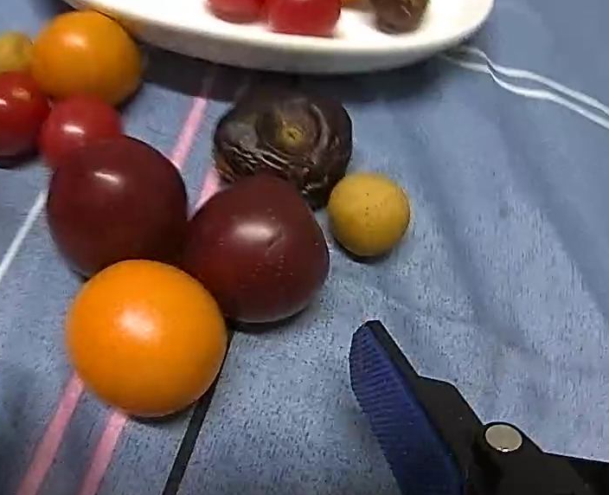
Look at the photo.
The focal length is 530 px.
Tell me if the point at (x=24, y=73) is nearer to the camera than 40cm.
yep
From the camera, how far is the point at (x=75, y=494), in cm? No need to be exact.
11cm
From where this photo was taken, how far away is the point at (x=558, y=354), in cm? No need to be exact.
16cm
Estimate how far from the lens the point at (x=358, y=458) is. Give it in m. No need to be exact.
0.14m
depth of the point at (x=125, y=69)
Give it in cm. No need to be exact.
17cm
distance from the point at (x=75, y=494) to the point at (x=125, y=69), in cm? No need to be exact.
14cm
